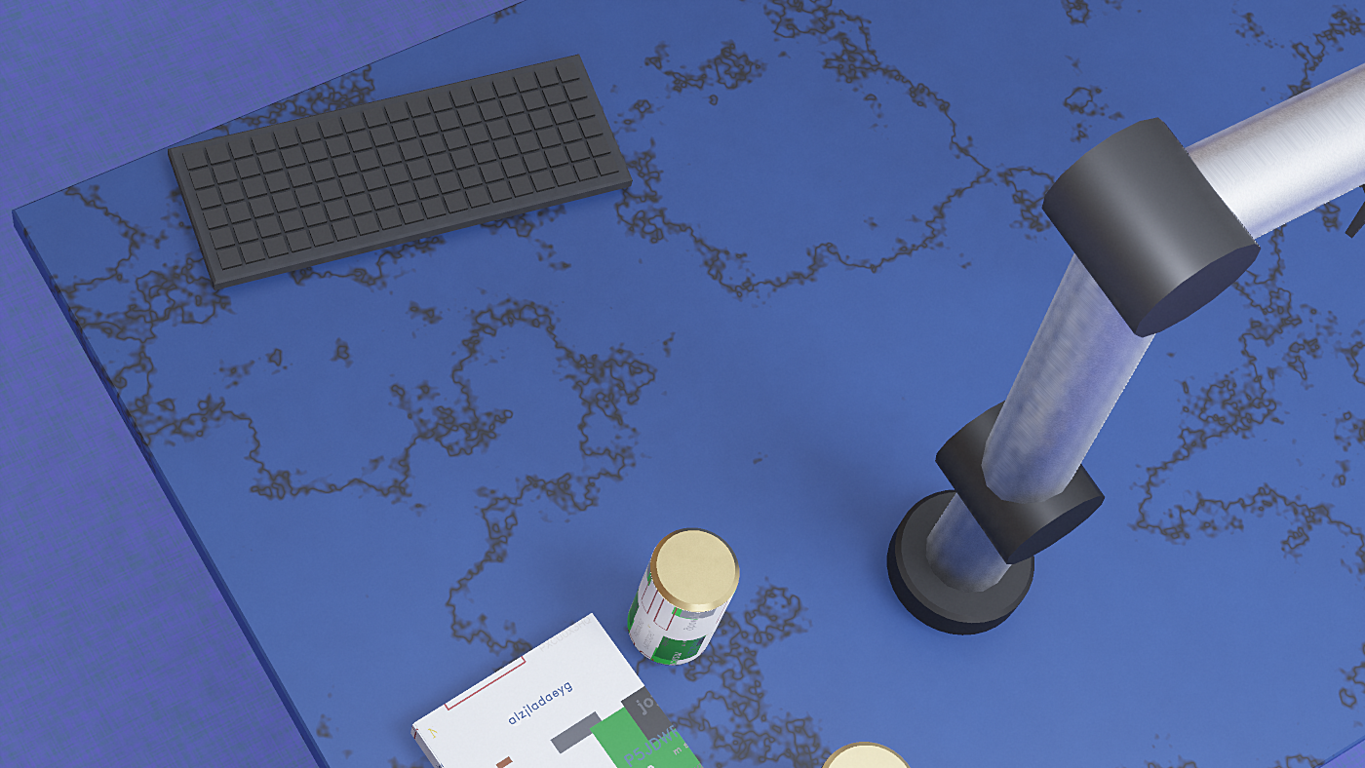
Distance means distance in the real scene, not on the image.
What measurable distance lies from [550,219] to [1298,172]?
0.768 m

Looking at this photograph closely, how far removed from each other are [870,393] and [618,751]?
1.265 feet

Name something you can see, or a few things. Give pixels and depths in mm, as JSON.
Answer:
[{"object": "keyboard", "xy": [396, 171], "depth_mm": 2019}]

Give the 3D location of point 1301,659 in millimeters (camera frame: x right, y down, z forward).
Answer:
(496, 221, 1980)

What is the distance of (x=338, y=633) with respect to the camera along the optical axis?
72.95 inches

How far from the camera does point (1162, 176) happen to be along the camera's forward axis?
4.544 feet

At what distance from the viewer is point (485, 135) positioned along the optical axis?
6.720ft

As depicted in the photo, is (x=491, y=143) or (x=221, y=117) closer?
(x=491, y=143)

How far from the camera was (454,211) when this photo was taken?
2.013 m

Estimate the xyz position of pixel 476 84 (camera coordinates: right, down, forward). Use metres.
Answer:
(-0.173, -0.252, 2.073)

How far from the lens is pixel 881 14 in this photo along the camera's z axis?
86.37 inches

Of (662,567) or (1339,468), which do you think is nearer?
(662,567)

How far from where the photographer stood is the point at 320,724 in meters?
1.819

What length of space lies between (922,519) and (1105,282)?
1.838 ft

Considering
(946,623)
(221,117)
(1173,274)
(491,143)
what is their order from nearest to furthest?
(1173,274), (946,623), (491,143), (221,117)

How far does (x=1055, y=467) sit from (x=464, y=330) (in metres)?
0.530

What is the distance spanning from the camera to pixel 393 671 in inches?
72.71

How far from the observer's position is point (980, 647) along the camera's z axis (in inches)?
76.25
